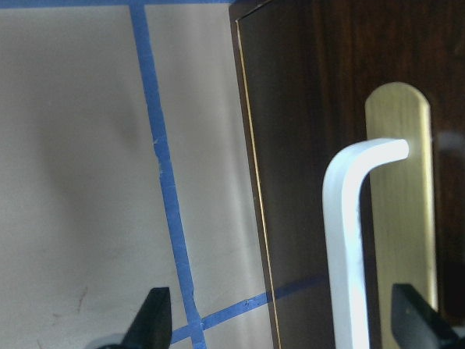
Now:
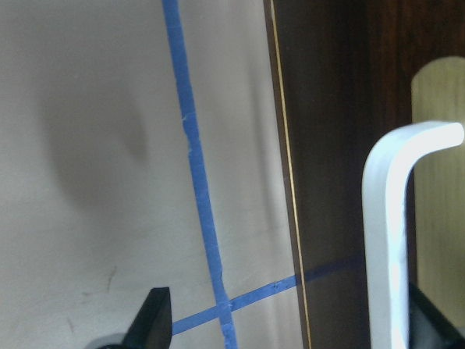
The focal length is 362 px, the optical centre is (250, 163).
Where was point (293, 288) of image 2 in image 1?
[264, 305]
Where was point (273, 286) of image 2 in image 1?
[244, 303]
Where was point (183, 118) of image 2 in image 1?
[154, 141]
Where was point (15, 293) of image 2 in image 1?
out of view
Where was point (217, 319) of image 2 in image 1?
[189, 338]
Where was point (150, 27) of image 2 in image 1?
[122, 56]
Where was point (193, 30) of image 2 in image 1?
[164, 59]
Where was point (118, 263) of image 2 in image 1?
[89, 284]
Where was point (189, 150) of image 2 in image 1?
[161, 172]
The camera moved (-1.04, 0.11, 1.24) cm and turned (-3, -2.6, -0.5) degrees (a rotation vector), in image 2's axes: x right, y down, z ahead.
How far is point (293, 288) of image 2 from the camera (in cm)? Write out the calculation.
Same point in image 1: (264, 305)
Lens distortion: small
Corrected for the turn = (264, 305) rotated by (3, 2.6, 0.5) degrees = (279, 284)
Parallax in x = 279 − 293 = -14 px
Pixels from centre = 279 − 250 = 29 px
Depth = (focal length × move right − pixels from centre × move ahead) ÷ parallax = (362 × (-1.04) − 29 × 1.24) ÷ (-14) = (-376.48 − 35.96) ÷ (-14) = -412.44 ÷ (-14) = 29.5 cm
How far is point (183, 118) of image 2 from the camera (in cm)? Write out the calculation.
Same point in image 1: (154, 141)
Lens distortion: small
Corrected for the turn = (154, 141) rotated by (3, 2.6, 0.5) degrees = (171, 121)
Parallax in x = 171 − 183 = -12 px
Pixels from centre = 171 − 250 = -79 px
Depth = (focal length × move right − pixels from centre × move ahead) ÷ parallax = (362 × (-1.04) − (-79) × 1.24) ÷ (-12) = (-376.48 − (-97.96)) ÷ (-12) = -278.52 ÷ (-12) = 23.2 cm
